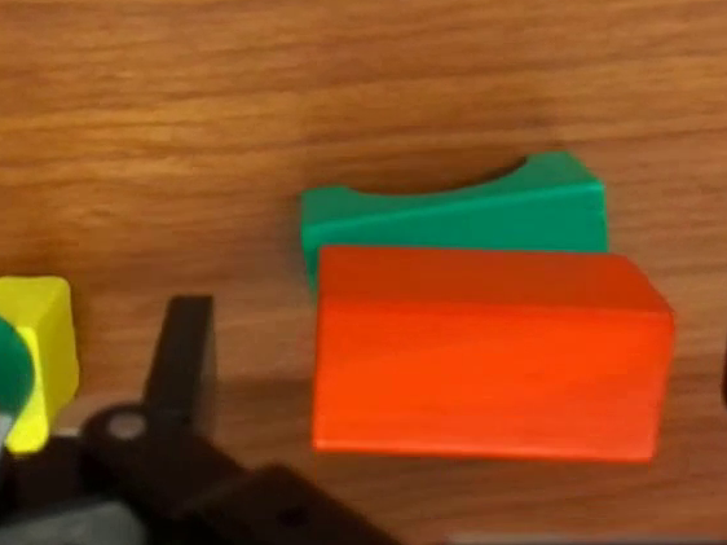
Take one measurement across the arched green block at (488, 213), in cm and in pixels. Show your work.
Real size ≈ 6.0 cm
Endpoints: (301, 240), (604, 197)
Size in pixels = √((604 - 301)² + (240 - 197)²) = 306 px
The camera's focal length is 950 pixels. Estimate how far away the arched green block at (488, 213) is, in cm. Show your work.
Distance = focal length · real size / size in pixels = 950 · 6.0 / 306 = 18.6 cm
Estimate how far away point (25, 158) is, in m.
0.209
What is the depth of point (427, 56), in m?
0.202
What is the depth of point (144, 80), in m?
0.204
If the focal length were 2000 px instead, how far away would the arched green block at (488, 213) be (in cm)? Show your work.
Distance = focal length · real size / size in pixels = 2000 · 6.0 / 306 = 39.2 cm
